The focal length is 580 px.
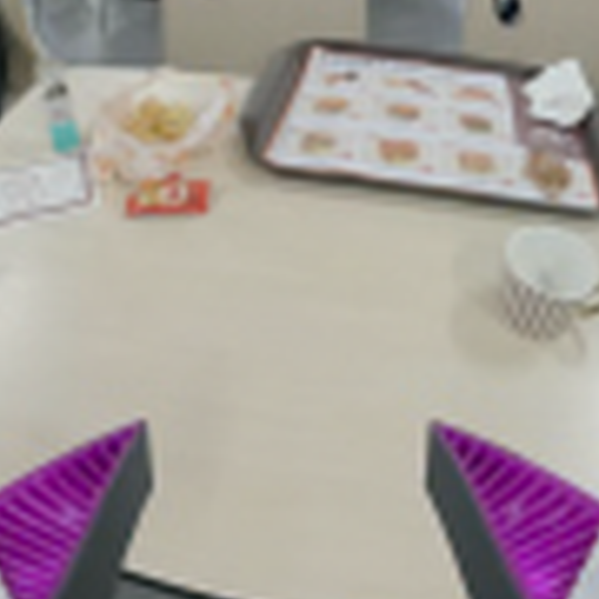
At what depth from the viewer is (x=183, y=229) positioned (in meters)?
0.537

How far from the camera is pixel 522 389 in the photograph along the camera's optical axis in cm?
42.4

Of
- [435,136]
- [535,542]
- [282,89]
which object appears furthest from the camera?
[282,89]

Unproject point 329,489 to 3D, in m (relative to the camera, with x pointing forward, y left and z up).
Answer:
(0.379, -0.020, -0.129)

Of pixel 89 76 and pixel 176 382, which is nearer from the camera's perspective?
pixel 176 382

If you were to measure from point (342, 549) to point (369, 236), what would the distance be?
28.8 centimetres

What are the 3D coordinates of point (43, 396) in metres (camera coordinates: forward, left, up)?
(0.419, 0.197, -0.080)

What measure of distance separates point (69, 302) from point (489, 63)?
0.608 metres

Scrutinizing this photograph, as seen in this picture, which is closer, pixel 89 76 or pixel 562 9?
pixel 89 76

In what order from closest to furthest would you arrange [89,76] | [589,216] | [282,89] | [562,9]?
[589,216] → [282,89] → [89,76] → [562,9]

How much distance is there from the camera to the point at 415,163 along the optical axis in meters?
0.589

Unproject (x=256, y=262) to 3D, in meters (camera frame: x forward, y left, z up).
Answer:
(0.512, 0.038, 0.032)

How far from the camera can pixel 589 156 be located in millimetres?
605

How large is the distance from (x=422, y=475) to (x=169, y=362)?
0.206 m

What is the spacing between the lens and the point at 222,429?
40.8 centimetres

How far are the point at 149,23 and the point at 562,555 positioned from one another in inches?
113.83

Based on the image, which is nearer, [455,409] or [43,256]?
[455,409]

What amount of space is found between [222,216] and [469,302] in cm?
24.3

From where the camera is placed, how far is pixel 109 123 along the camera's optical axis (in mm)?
583

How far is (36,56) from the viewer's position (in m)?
1.136

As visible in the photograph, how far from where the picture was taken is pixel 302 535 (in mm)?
357

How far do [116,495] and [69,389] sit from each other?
0.336 metres

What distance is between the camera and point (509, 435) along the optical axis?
0.400 m
